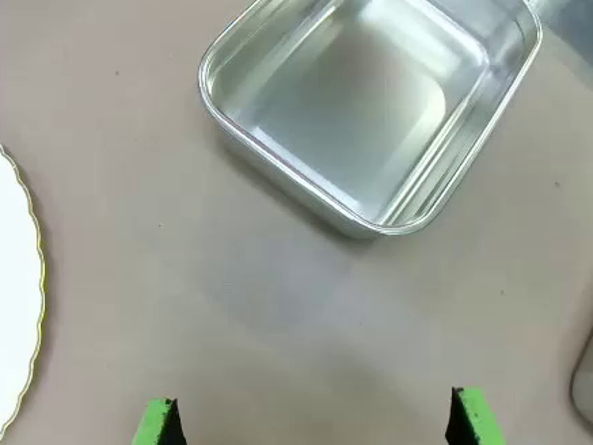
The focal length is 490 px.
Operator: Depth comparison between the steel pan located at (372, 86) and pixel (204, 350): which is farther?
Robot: steel pan located at (372, 86)
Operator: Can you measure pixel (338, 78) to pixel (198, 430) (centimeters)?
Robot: 20.6
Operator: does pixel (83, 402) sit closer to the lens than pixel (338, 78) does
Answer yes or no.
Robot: Yes
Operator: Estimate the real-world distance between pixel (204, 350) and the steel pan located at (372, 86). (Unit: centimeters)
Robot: 17.5
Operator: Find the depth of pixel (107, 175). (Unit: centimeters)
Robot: 24.5
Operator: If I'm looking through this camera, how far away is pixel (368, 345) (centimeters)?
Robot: 24.3
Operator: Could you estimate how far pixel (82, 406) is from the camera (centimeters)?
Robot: 21.7
